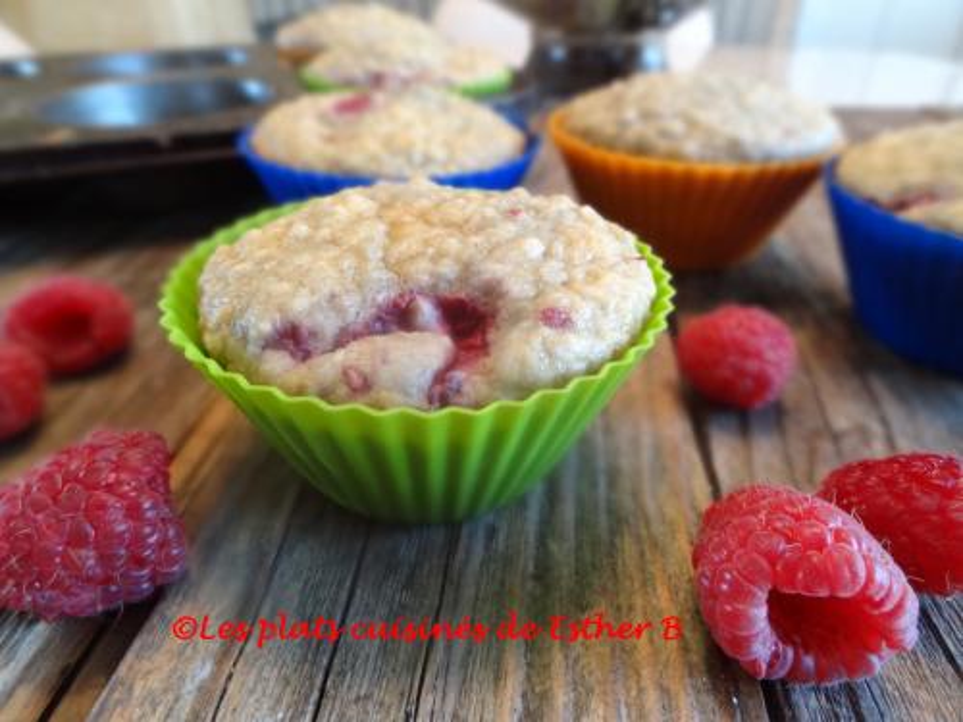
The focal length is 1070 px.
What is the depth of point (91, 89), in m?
0.287
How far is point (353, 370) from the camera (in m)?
0.149
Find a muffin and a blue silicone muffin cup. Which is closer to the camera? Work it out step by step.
Muffin: pixel (418, 337), depth ≈ 15.2 cm
Blue silicone muffin cup: pixel (334, 181), depth ≈ 21.4 cm
Comparison: 15.2 < 21.4
Closer: muffin
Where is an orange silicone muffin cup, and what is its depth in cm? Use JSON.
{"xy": [686, 199], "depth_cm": 22.4}
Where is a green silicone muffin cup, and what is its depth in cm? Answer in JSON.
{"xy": [411, 436], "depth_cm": 14.7}
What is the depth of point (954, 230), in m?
0.191
